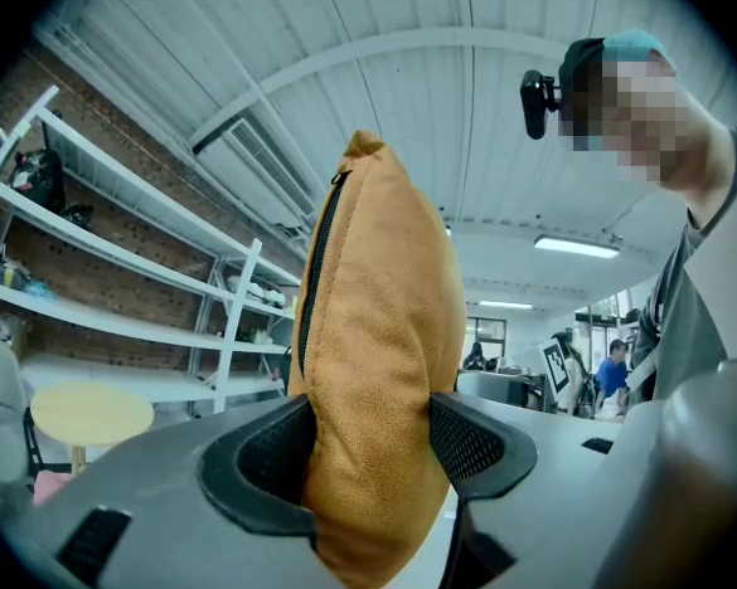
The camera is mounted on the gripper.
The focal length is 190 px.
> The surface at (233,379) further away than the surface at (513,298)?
no
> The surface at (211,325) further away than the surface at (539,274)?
no
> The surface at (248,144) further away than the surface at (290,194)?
no
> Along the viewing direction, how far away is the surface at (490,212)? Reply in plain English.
From the viewpoint of this photo, the surface at (490,212) is 6.1 ft away.
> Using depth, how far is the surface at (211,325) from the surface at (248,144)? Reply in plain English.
Taking depth into account, the surface at (211,325) and the surface at (248,144) are 5.9 ft apart.
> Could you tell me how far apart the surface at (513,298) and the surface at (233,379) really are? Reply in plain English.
Going straight from the surface at (513,298) to the surface at (233,379) covers 16.6 ft.
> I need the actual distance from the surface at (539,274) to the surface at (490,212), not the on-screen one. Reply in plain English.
Measured point to point, the surface at (539,274) and the surface at (490,212) are 7.0 ft apart.
